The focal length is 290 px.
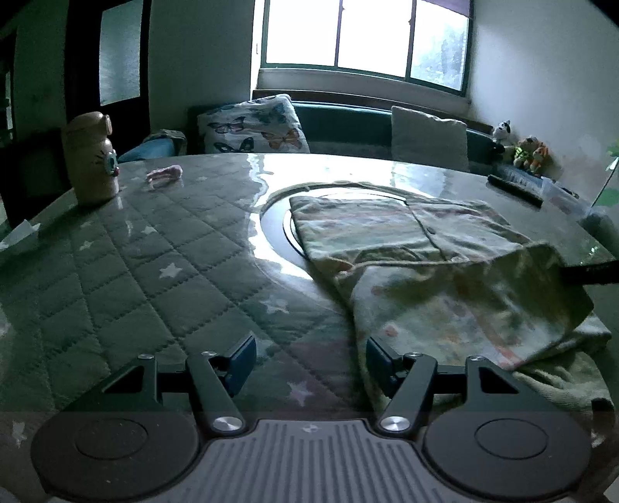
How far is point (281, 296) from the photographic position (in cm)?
22.8

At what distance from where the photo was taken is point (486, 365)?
0.078m

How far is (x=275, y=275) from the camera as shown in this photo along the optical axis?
251 mm

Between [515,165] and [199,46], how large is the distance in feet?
8.002

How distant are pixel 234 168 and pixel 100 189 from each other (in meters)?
0.251

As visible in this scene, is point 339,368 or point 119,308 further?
point 119,308

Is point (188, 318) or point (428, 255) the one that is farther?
point (428, 255)

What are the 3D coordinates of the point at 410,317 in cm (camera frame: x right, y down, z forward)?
(6.9, 3.3, 19.3)

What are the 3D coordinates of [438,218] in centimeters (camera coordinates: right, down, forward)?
(18.1, -7.5, 38.1)

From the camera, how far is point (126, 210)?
13.65 inches

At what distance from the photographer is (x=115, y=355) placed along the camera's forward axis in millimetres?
162

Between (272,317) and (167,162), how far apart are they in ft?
1.722

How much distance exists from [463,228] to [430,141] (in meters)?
1.691

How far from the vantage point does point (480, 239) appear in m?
0.338

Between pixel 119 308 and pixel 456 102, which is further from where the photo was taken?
pixel 456 102

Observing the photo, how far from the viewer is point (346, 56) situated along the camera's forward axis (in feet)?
7.015

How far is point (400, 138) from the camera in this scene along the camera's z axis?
5.684ft

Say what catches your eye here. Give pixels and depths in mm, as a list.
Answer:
- quilted star-pattern cover (128,263): 247 mm
- small pale patterned shirt (391,228): 343 mm
- cat-face bottle (92,157): 324 mm
- remote (515,190): 575 mm
- lifted sleeve (503,294): 210 mm
